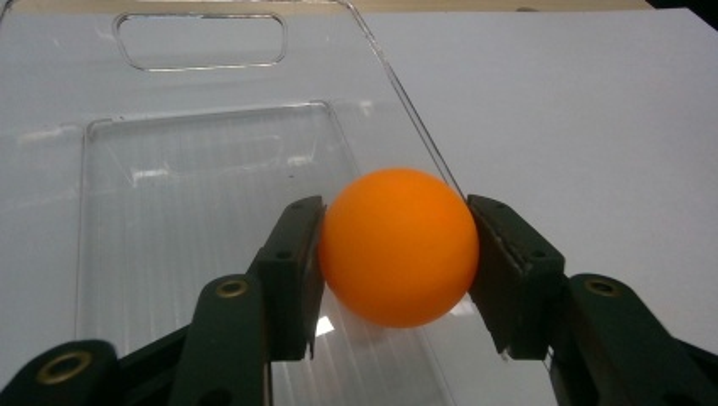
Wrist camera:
How far away does the surface at x=664, y=117 sit from the point where this was shot? No need to be exact. Reply in plain English.

It's 35cm away.

How far away does the surface at x=674, y=163 sit from the point where this was shot? No need to be exact. Reply in plain English.

It's 31cm away.

How far away does the surface at x=403, y=227 sit from the point where this was shot? No need to be exact. Reply in plain English.

It's 7cm away.

How far away does the surface at x=647, y=252 sit from the point where this was shot? No need to be exact. Reply in plain English.

It's 25cm away.

